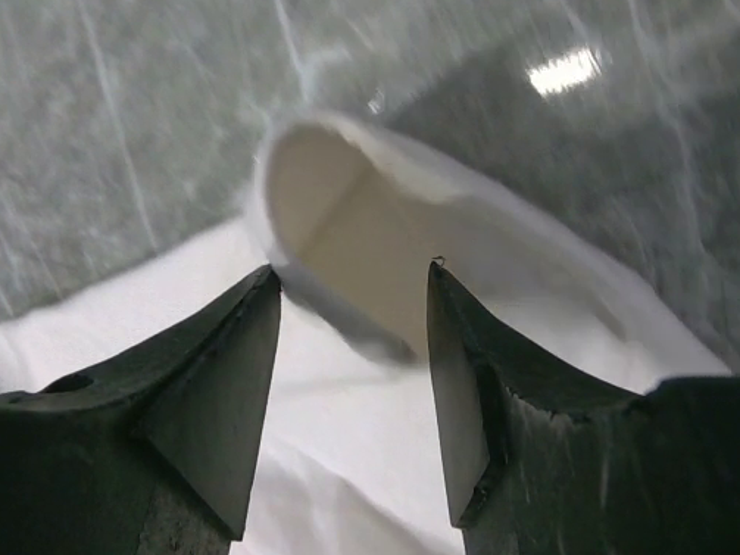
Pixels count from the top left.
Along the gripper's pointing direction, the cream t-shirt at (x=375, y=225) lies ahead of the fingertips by 2 cm.
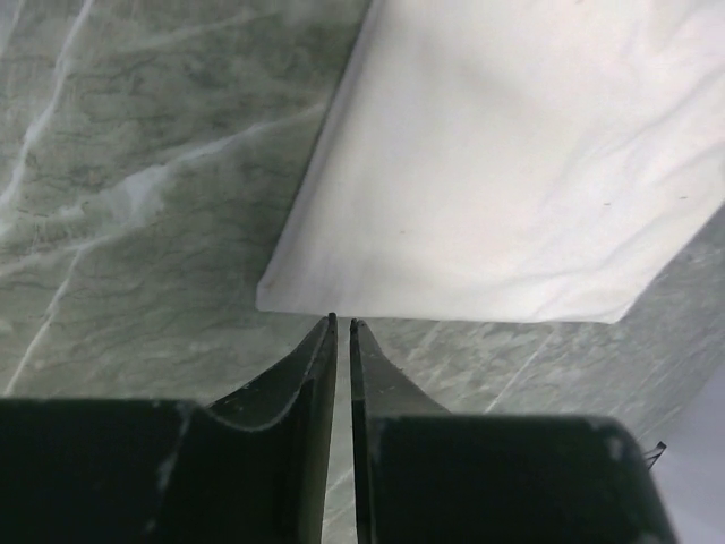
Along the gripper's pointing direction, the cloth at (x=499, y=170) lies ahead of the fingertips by 6 cm.
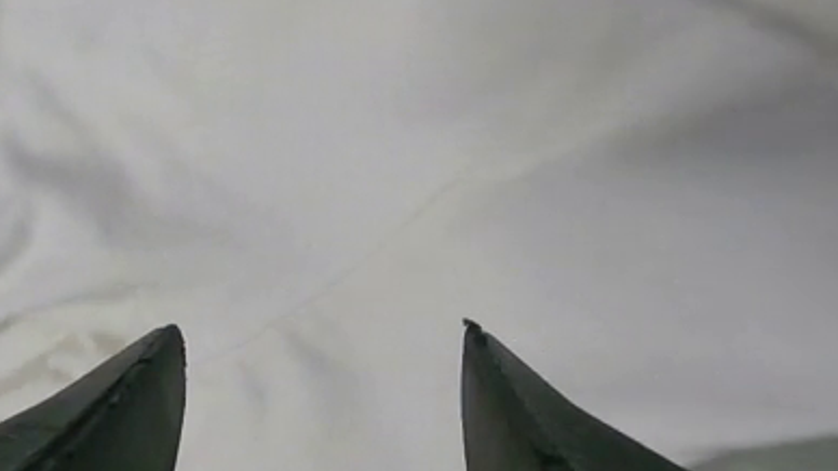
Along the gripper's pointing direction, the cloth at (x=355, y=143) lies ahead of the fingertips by 9 cm.
